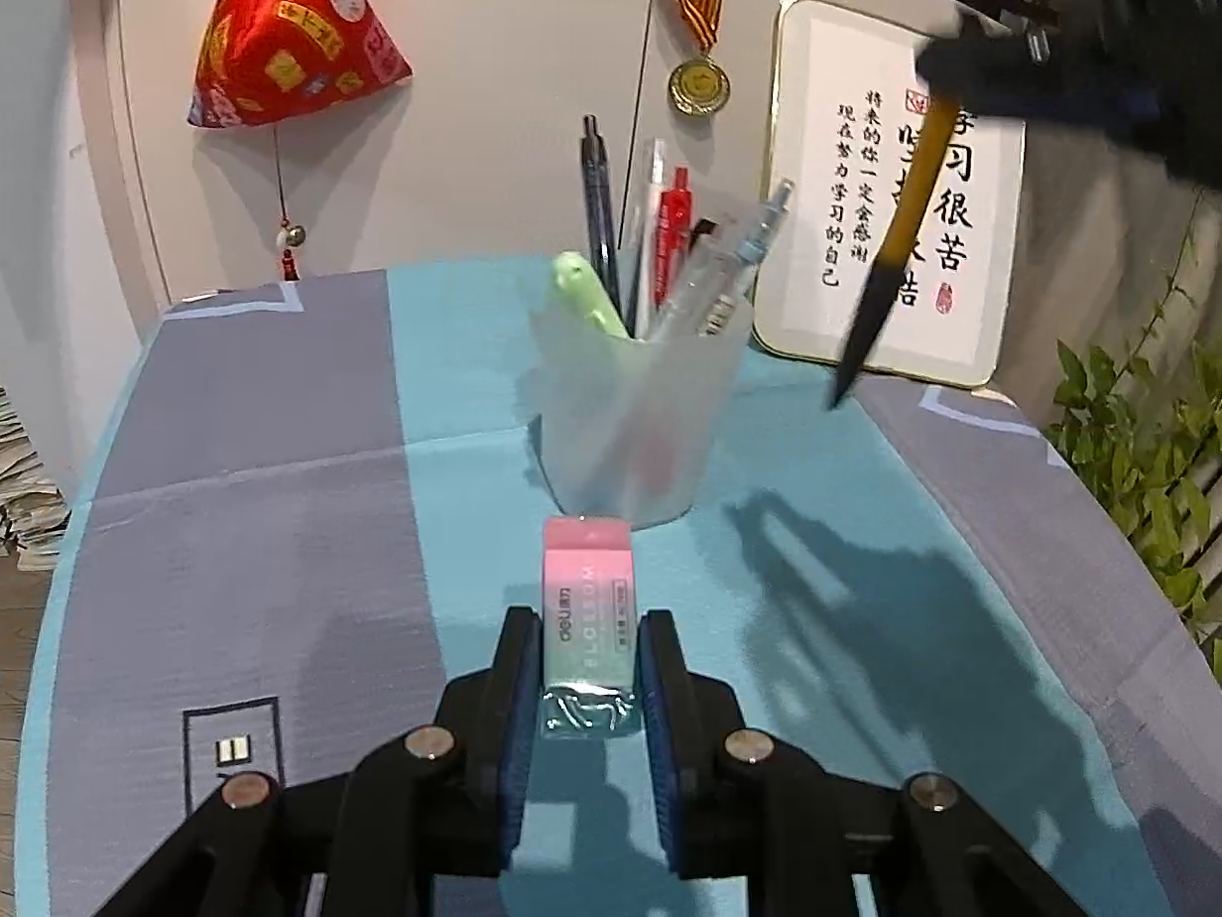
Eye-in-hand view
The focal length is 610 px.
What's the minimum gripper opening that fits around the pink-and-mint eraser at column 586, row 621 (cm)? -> 2.0 centimeters
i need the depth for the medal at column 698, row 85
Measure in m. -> 0.521 meters
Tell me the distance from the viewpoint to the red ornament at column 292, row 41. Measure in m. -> 0.305 meters
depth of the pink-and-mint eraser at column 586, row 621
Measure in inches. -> 4.9 inches
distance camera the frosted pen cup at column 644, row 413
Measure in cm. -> 20.7 centimeters
